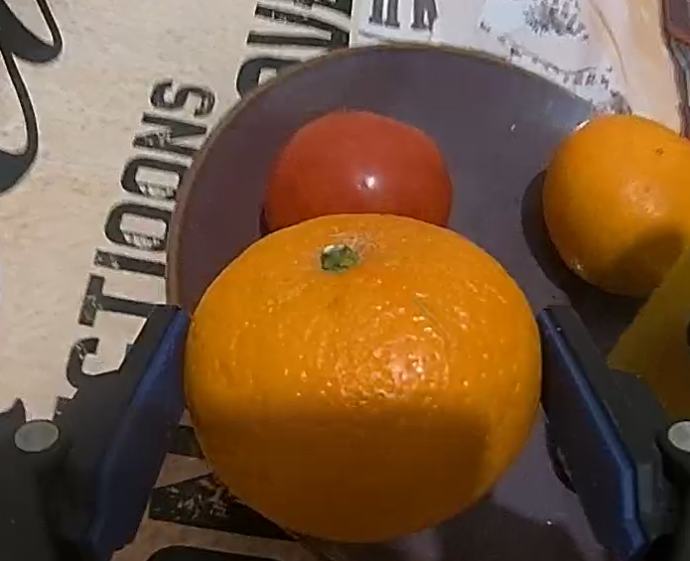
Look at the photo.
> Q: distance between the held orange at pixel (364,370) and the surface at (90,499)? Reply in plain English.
That's roughly 0.044 meters.
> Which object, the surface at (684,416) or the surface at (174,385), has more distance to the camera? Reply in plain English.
the surface at (684,416)
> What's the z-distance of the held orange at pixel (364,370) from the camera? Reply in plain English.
Looks like 0.093 meters.
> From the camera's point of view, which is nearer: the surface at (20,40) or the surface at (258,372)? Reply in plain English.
Pretty sure it's the surface at (258,372).
